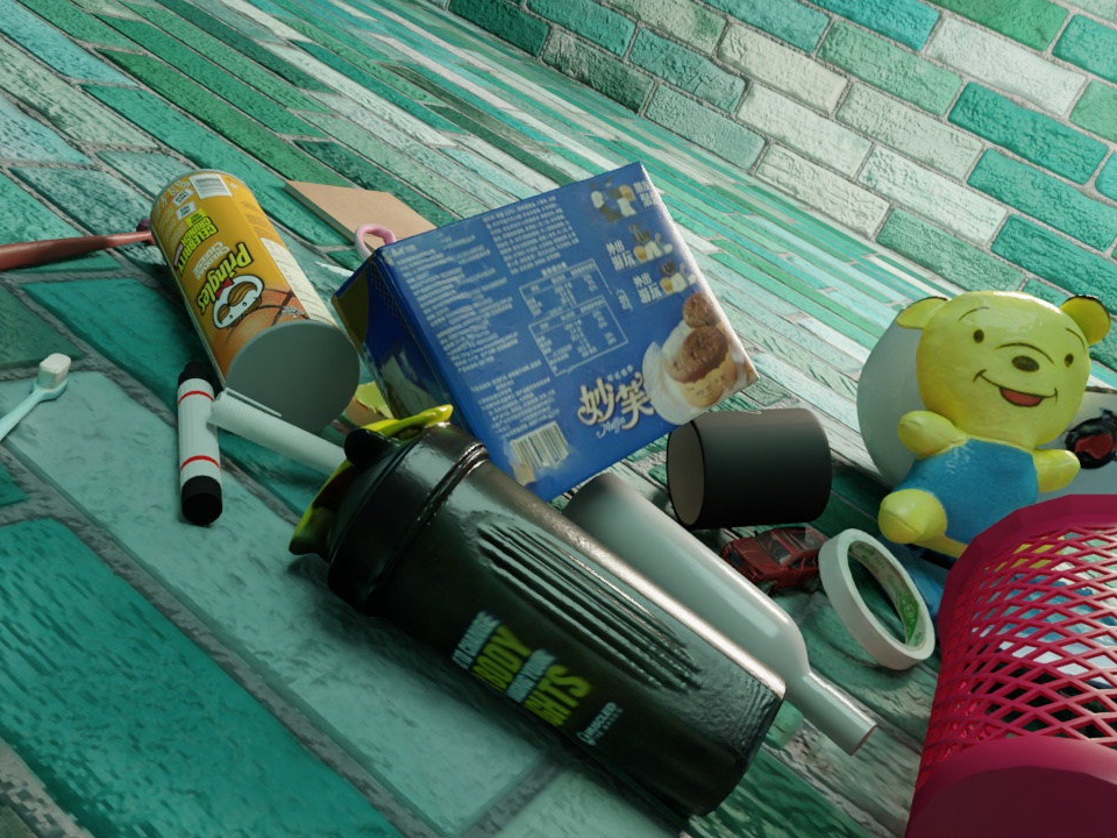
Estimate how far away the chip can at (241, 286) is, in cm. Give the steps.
Opposite edges: (168, 185), (326, 425)
Actual span parallel to the image plane ≈ 17.7 cm
Span in pixels = sqrt((326 - 168)^2 + (425 - 185)^2) = 287 px
Focal length ≈ 1070 px
Distance from the camera = focal length * actual span / span in pixels = 1070 * 17.7 / 287 = 66.0 cm
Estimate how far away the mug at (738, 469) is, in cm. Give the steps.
Opposite edges: (666, 469), (831, 469)
Actual span parallel to the image plane ≈ 11.4 cm
Span in pixels = 831 - 666 = 165 px
Distance from the camera = focal length * actual span / span in pixels = 1070 * 11.4 / 165 = 73.9 cm
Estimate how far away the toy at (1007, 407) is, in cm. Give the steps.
Opposite edges: (958, 294), (958, 557)
Actual span parallel to the image plane ≈ 19.2 cm
Span in pixels = 557 - 294 = 263 px
Distance from the camera = focal length * actual span / span in pixels = 1070 * 19.2 / 263 = 78.1 cm
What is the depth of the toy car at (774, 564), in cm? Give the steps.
Opposite edges: (721, 548), (827, 538)
Actual span parallel to the image plane ≈ 7.0 cm
Span in pixels = sqrt((827 - 721)^2 + (548 - 538)^2) = 106 px
Distance from the camera = focal length * actual span / span in pixels = 1070 * 7.0 / 106 = 70.7 cm
